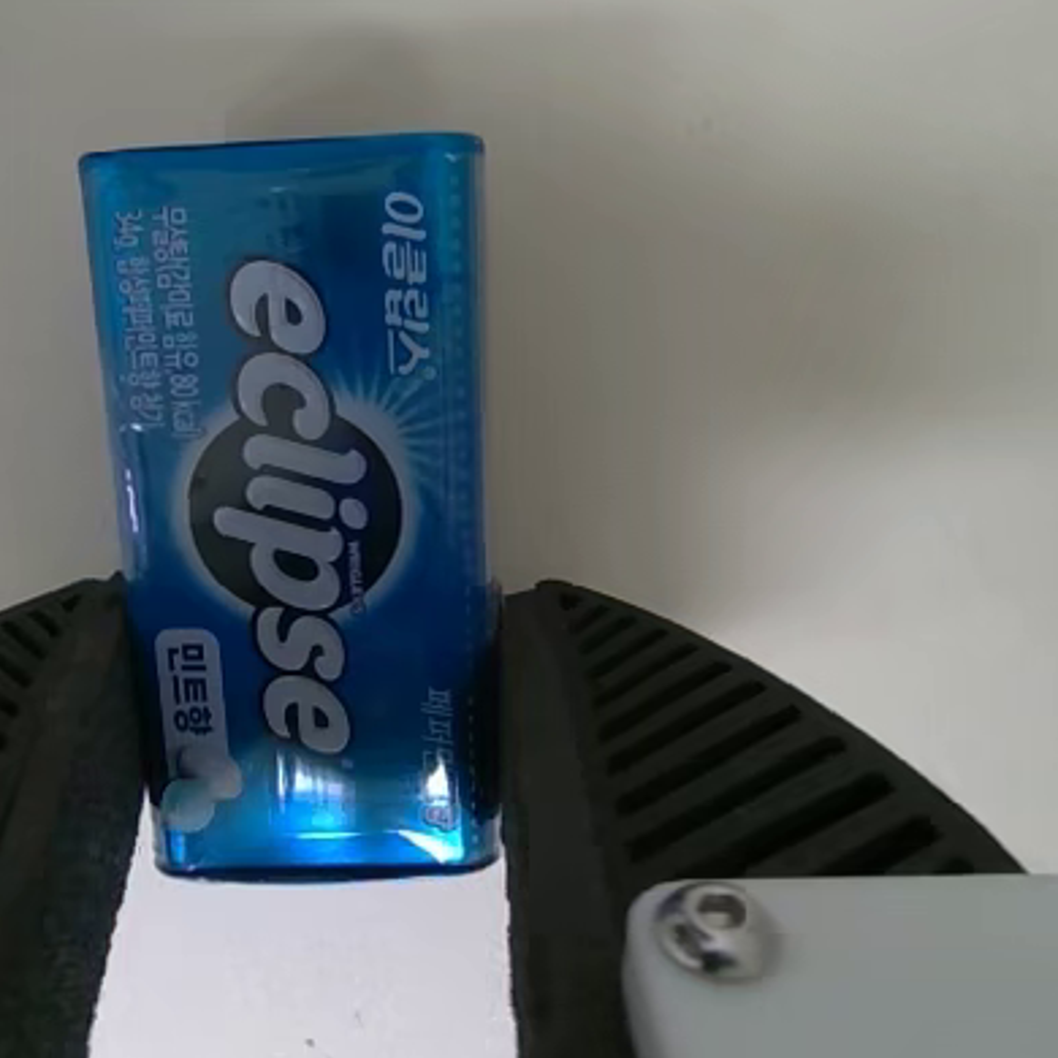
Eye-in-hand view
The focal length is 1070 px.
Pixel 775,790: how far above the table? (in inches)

2 inches.

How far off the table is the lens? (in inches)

5 inches.

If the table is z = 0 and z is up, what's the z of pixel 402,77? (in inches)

0 inches.

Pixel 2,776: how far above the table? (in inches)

2 inches.

